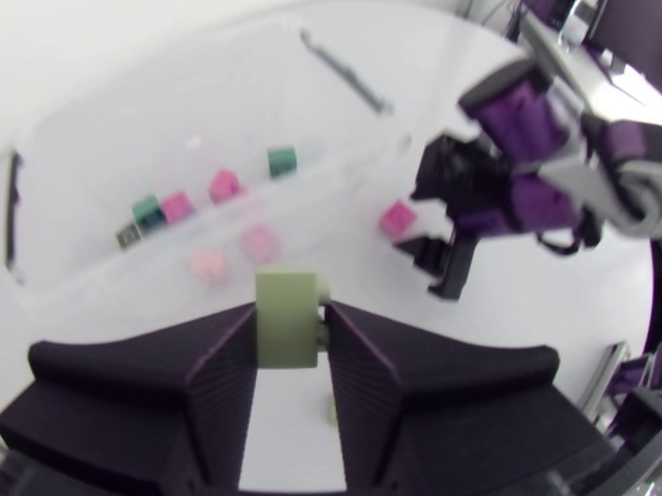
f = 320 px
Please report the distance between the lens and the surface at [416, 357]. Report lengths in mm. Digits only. 55
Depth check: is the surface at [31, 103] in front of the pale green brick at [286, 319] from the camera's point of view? no
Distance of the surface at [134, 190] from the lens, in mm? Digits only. 299
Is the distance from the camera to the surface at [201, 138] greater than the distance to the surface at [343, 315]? yes
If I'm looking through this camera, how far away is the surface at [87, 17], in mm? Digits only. 295
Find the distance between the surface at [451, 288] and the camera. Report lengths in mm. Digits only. 258
